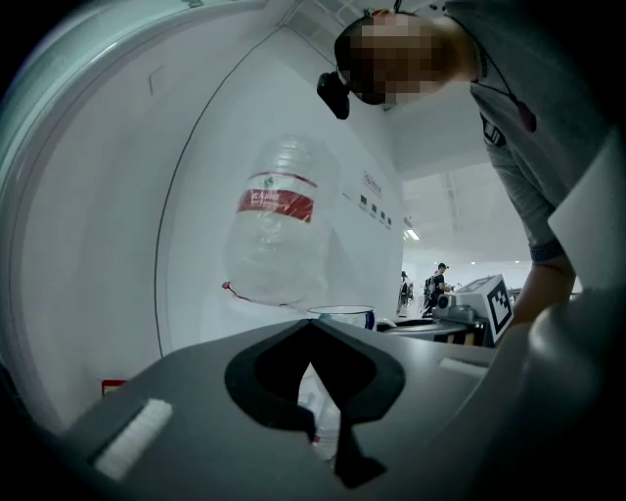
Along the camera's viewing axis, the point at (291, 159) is 12in out.
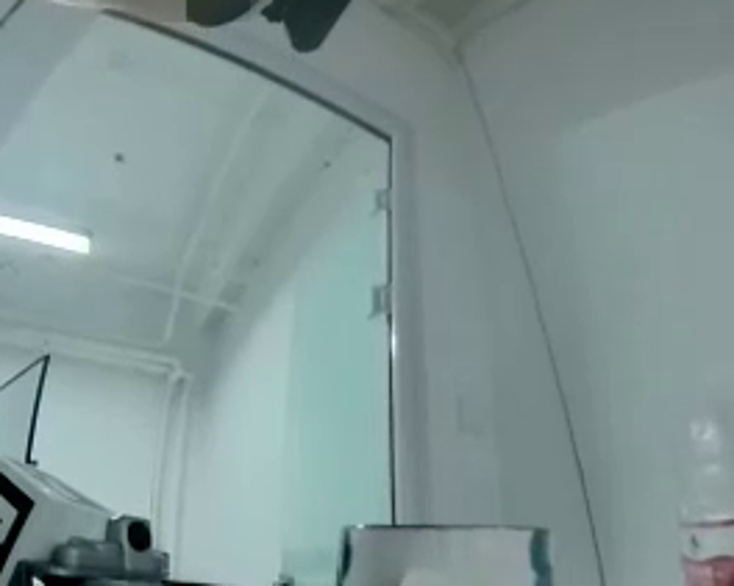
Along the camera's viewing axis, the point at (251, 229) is 126in out.
